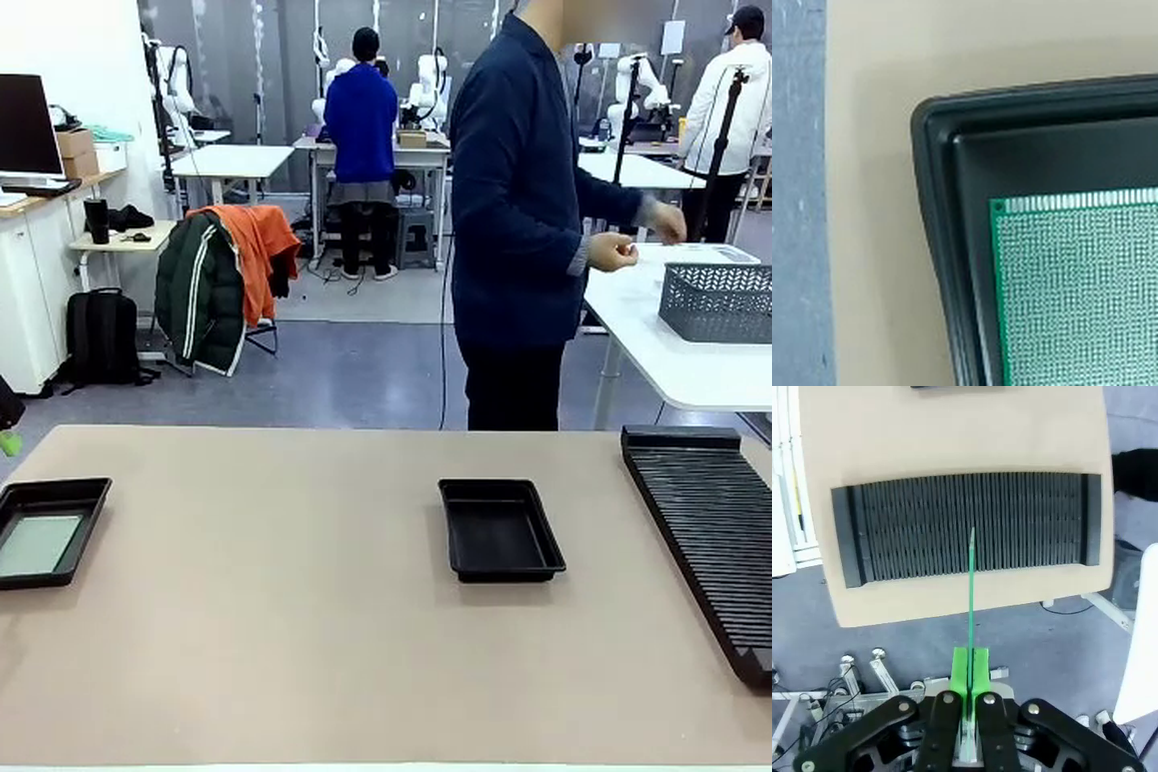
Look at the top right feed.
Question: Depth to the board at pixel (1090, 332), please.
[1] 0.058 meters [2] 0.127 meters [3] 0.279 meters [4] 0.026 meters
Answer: [3]

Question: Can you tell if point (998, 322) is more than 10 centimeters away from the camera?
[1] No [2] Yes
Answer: [2]

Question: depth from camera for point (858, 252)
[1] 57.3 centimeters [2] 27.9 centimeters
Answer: [2]

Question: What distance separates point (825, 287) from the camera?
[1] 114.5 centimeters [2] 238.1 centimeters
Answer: [1]

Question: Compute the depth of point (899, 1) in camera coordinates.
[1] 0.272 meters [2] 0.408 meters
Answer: [1]

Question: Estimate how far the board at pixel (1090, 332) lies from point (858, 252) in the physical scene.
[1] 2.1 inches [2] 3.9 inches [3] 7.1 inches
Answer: [2]

